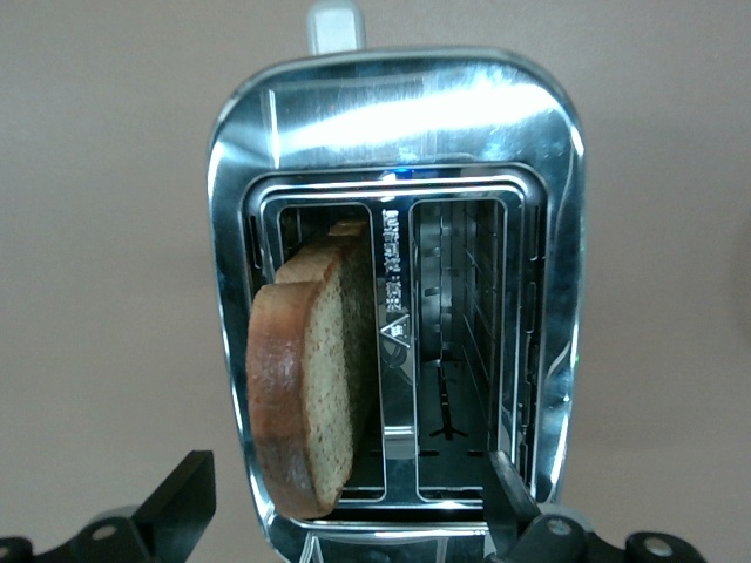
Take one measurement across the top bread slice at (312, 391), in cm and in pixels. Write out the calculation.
True size ≈ 10.6 cm
Edges: (307, 247), (317, 516)
Size in pixels = √((317 − 307)² + (516 − 247)²) = 269 px
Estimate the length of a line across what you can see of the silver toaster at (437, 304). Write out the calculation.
True size ≈ 14.9 cm
Edges: (220, 307), (580, 303)
Size in pixels = √((580 − 220)² + (307 − 303)²) = 360 px
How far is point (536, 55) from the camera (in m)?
0.323
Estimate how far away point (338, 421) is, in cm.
19.5
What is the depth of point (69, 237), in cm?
37.9
